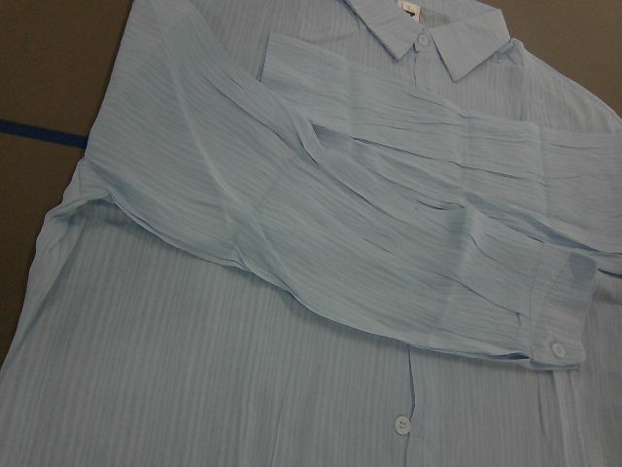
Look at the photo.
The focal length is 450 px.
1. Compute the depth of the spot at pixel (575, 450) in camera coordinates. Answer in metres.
Its depth is about 0.359 metres.
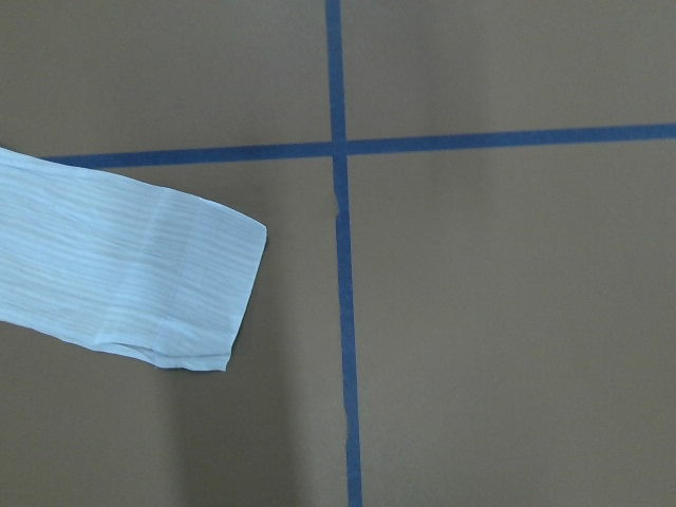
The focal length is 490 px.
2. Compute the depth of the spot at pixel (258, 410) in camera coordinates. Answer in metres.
Its depth is about 0.341 metres.
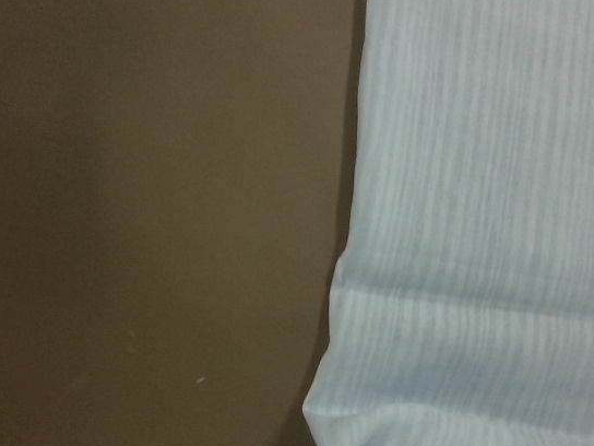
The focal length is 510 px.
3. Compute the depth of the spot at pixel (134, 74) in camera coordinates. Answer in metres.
Its depth is about 0.189 metres.
